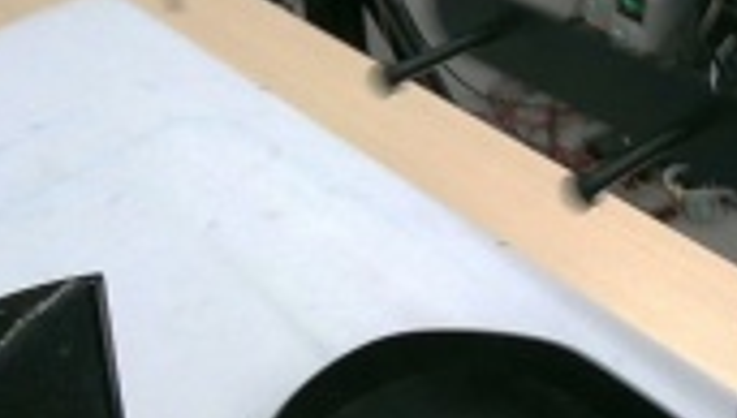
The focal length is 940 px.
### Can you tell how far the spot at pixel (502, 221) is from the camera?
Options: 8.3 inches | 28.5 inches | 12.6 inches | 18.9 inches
18.9 inches

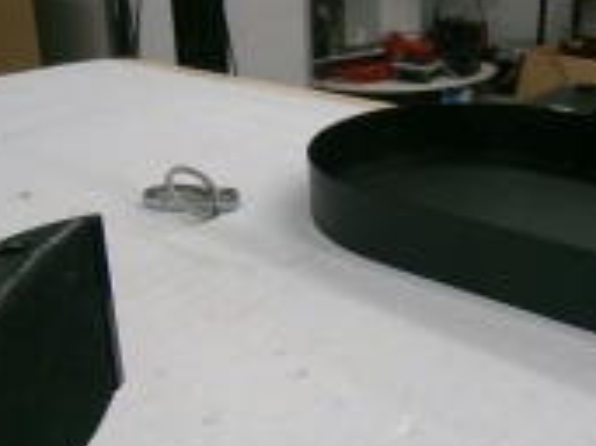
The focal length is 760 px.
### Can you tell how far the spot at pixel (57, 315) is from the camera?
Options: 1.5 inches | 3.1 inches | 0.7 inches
3.1 inches

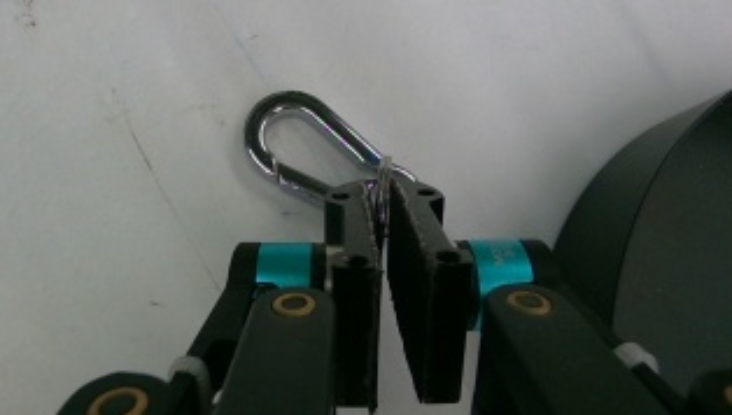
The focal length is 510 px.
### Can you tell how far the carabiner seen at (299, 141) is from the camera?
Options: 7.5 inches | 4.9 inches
4.9 inches

